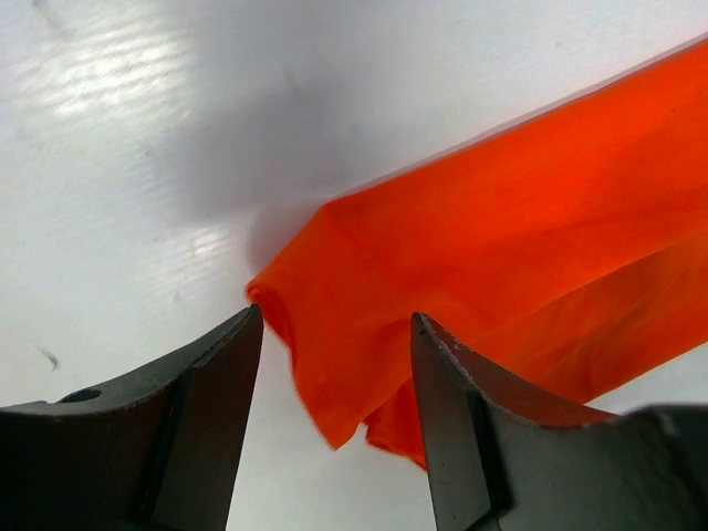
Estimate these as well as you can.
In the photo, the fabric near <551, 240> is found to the right of the gripper.
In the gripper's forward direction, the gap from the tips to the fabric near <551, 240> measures 8.2 centimeters.
